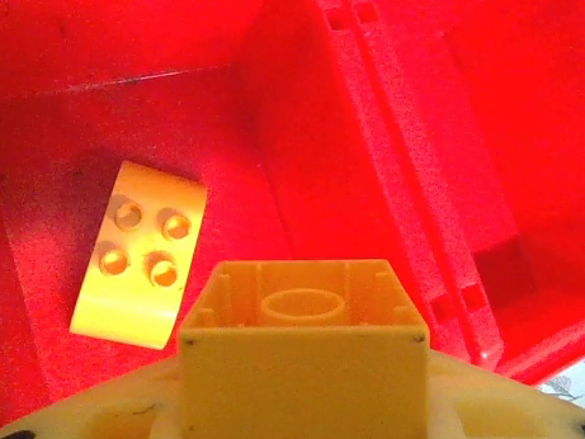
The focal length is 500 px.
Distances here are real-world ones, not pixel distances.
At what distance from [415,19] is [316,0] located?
99 mm

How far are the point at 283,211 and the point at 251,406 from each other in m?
0.143

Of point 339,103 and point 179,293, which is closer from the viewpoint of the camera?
point 339,103

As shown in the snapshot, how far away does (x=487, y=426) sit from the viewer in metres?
0.071

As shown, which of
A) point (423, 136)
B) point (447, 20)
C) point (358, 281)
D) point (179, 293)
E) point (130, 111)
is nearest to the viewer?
point (358, 281)

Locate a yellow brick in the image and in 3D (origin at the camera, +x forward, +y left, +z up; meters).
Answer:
[300, 374], at (0.060, -0.001, -0.018)

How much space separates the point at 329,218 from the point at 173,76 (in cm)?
8.9

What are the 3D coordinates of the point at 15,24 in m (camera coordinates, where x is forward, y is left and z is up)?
(0.134, 0.077, 0.054)

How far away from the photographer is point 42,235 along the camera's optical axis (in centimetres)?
17.3

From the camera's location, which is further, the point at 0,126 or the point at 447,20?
the point at 447,20

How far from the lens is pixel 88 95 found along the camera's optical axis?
7.34 inches

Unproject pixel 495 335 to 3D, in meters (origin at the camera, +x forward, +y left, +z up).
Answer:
(0.140, -0.057, -0.033)

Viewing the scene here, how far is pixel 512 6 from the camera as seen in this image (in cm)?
21.4

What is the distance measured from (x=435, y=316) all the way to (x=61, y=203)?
132 mm

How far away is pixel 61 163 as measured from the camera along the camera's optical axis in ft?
0.587

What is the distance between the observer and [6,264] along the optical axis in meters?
0.160

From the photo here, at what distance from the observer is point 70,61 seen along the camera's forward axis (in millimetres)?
164

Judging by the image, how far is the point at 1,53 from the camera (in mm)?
146
